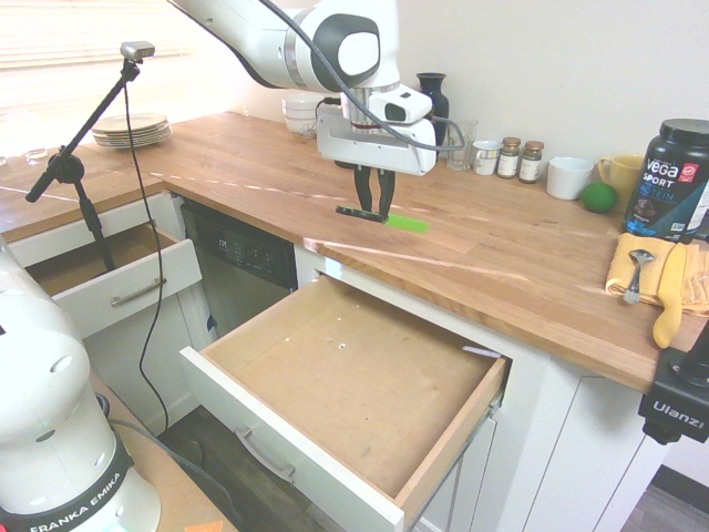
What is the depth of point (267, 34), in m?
0.53
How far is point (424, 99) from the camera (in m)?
0.61
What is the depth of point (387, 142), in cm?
64.0
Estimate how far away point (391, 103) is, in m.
0.59
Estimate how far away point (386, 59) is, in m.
0.57
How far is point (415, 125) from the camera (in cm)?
59.4
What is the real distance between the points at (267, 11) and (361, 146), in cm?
22.0
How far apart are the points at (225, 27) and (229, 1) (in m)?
0.03
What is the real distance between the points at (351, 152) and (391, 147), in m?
0.07
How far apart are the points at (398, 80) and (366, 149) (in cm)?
10.9
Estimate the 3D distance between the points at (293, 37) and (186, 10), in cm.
11.7
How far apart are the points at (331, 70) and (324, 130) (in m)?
0.19
